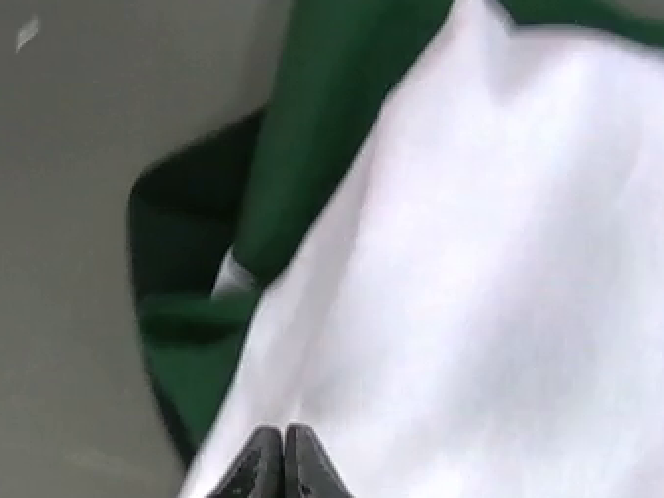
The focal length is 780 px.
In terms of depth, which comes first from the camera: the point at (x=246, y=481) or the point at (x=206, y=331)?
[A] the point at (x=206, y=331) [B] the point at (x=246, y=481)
[B]
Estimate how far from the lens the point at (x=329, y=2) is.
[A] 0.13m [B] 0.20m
[B]
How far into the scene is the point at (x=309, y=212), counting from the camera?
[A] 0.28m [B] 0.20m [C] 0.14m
[B]
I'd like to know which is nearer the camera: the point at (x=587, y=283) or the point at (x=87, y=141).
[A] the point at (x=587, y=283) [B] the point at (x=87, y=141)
[A]
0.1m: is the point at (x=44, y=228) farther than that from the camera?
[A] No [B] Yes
[B]
